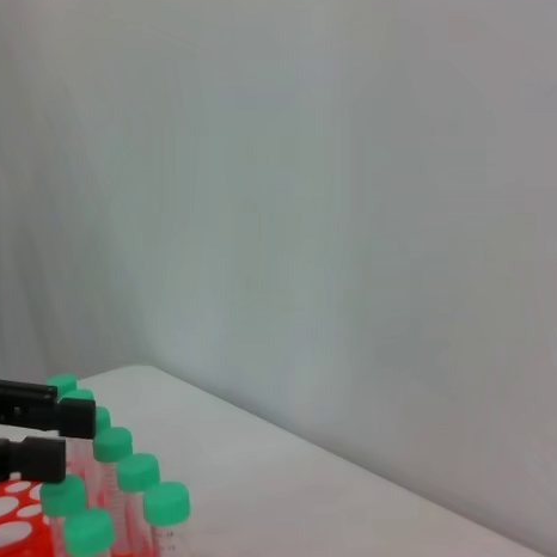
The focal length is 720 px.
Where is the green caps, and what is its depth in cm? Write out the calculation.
Pixel: (112, 442)
Endpoints: (93, 445), (132, 445)
Size in pixels = 132 − 93 = 39 px
Actual size ≈ 2.0 cm
Depth = focal length × actual size ÷ size in pixels = 720 × 2.0 ÷ 39 = 36.9 cm
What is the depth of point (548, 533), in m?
0.449
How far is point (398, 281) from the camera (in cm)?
50.5
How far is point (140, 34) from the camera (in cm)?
70.2
